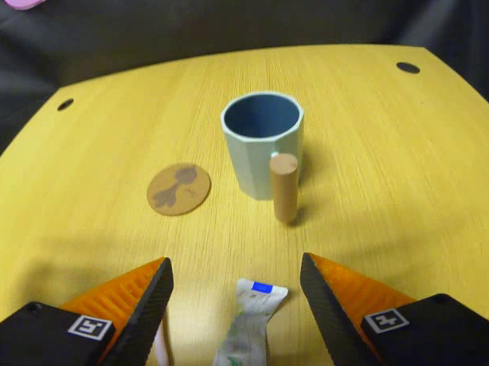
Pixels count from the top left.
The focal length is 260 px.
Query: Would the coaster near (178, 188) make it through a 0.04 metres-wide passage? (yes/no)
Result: No
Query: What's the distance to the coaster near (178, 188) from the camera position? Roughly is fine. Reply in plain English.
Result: Roughly 0.30 metres from the viewpoint.
